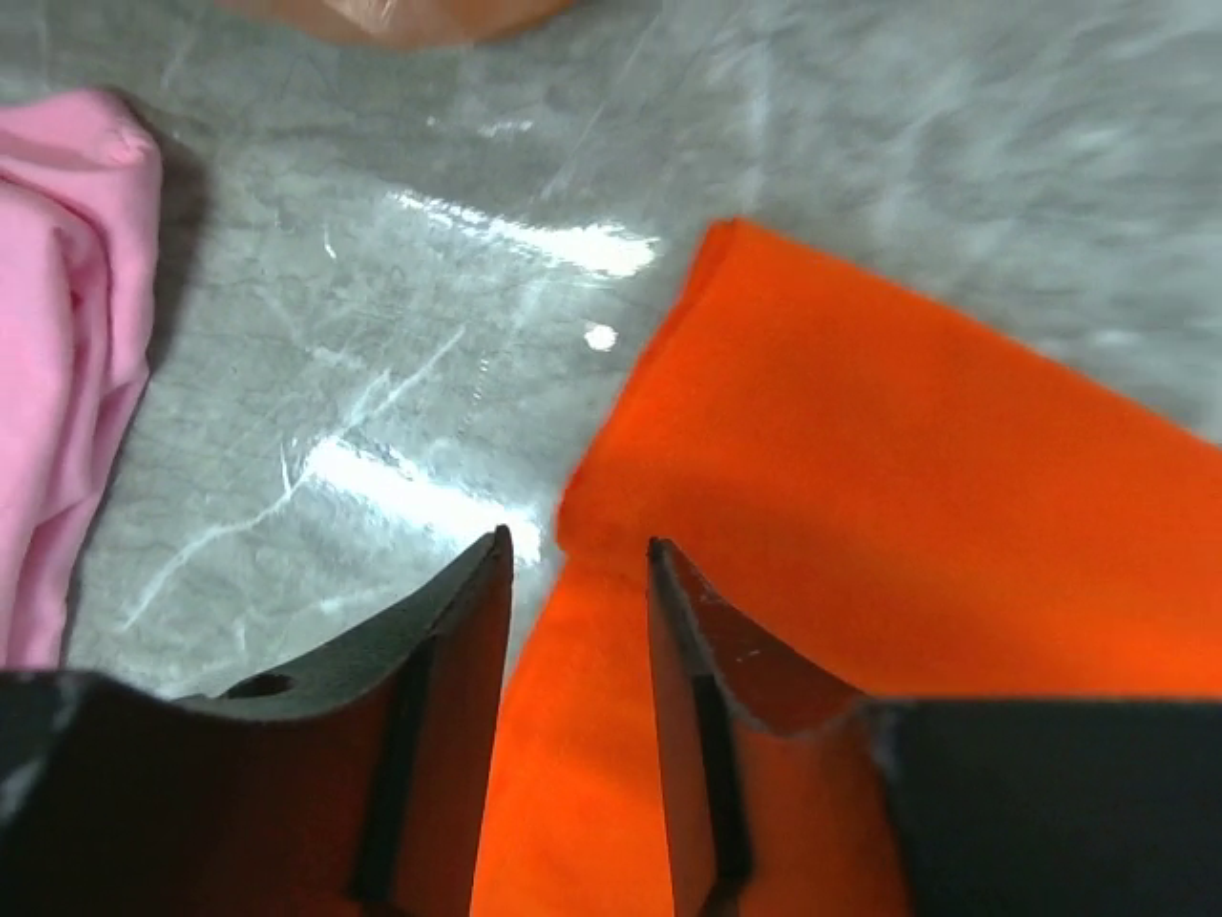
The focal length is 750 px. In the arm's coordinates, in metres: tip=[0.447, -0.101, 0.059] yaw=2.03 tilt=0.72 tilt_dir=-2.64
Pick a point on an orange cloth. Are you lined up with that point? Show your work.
Orange cloth: pixel (919, 497)
Spot straight below the gripper: (592, 508)
Error right in the picture: about 0.079 m
Error up in the picture: about 0.006 m
Picture right, in the arm's axes = (cos(yaw), sin(yaw)) = (cos(2.03), sin(2.03)) = (-0.443, 0.896)
Picture up, in the arm's axes = (-sin(yaw), cos(yaw)) = (-0.896, -0.443)
Move = error right * picture right + error up * picture up = 0.079 * (-0.443, 0.896) + 0.006 * (-0.896, -0.443) = (-0.040, 0.068) m
New position = tip + move = (0.447, -0.101) + (-0.040, 0.068) = (0.407, -0.033) m
Length of the move = sqrt((-0.040)^2 + 0.068^2) = 0.079 m
Lined up (within 0.02 m)? 0.079 >= 0.02, so no
